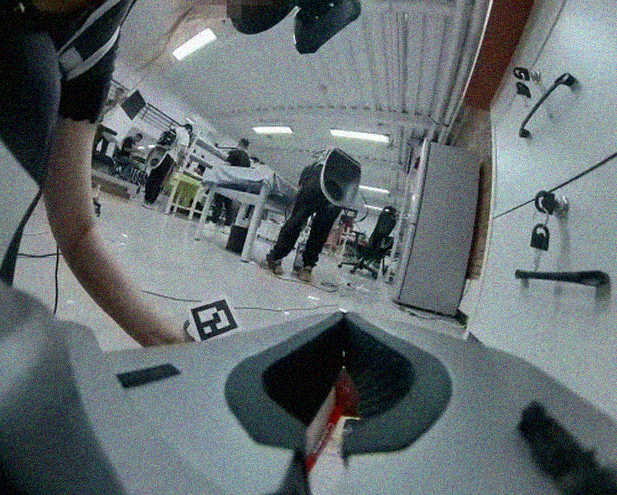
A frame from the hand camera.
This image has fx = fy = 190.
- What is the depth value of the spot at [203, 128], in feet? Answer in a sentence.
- The camera is 16.0 feet from the spot at [203, 128].
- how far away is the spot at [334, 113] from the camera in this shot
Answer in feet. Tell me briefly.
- 9.9 feet from the camera.
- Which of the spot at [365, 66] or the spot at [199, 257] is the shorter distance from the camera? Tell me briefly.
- The spot at [199, 257], it seems.
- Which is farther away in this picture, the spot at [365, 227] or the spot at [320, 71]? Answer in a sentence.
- The spot at [365, 227] is the farther one.
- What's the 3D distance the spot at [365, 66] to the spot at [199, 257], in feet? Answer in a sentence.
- I'd say 10.2 feet.
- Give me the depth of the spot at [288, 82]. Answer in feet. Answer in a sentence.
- The depth is 8.9 feet.
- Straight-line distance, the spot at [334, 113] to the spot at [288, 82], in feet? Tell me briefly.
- Just about 3.5 feet.
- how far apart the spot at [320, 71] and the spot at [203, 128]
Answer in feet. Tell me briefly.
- Somewhere around 14.4 feet.
